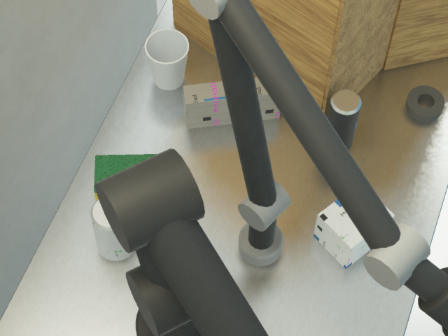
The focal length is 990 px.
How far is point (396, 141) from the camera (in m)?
1.824
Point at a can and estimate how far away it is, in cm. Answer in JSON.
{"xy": [344, 115], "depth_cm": 169.8}
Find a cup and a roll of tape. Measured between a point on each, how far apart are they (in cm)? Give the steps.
Cup: pixel (167, 52), depth ≈ 186.9 cm
Roll of tape: pixel (421, 110), depth ≈ 183.6 cm
Offset across the image ≈ 48.3 cm
Depth offset = 186.9 - 183.6 = 3.3 cm
Distance = sqrt(offset across the image^2 + depth offset^2) = sqrt(48.3^2 + 3.3^2) = 48.4 cm
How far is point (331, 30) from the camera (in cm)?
159.2
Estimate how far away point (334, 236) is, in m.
1.647
